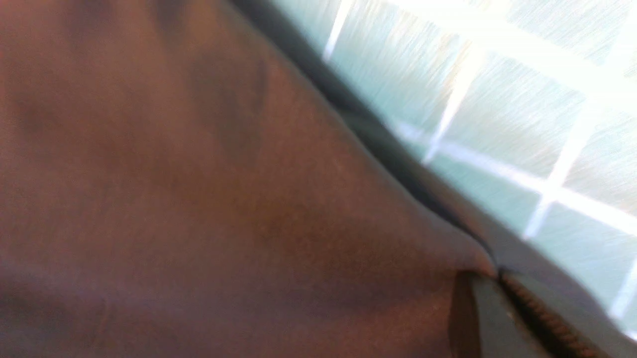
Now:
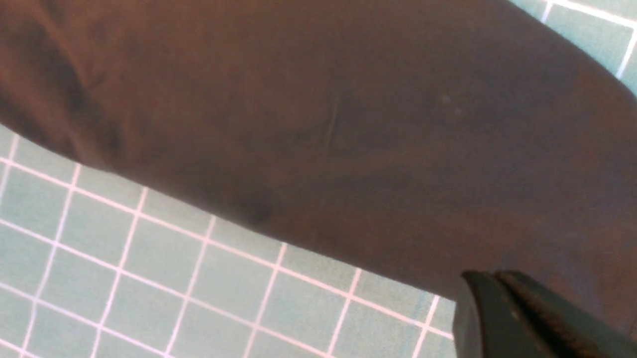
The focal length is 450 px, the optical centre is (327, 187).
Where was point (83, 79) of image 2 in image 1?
out of view
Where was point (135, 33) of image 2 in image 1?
out of view
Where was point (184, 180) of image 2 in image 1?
out of view
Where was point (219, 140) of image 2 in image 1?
out of view
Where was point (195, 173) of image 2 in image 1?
out of view
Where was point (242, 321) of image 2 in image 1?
out of view
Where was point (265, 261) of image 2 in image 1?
out of view
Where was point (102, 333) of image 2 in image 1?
out of view
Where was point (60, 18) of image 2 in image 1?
out of view
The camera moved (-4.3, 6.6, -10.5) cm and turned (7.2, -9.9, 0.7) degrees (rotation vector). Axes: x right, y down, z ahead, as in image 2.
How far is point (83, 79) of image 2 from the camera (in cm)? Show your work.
Same point in image 1: out of view, so can't triangulate
Depth by eye ≈ 29.2 cm
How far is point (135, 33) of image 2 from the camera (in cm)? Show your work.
Same point in image 1: out of view, so can't triangulate
Depth by eye ≈ 28.5 cm
